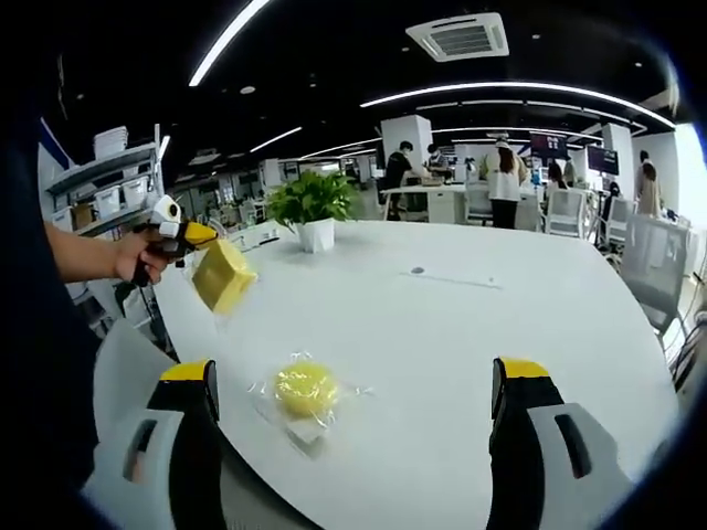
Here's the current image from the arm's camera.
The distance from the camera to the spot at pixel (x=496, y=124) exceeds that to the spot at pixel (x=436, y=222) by 1.21 m.
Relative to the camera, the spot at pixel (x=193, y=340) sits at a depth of 0.42 m.
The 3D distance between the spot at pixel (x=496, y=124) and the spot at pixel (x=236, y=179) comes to 7.08 m.
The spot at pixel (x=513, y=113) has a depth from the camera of 3.70 m.
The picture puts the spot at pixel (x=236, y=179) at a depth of 5.54 m.
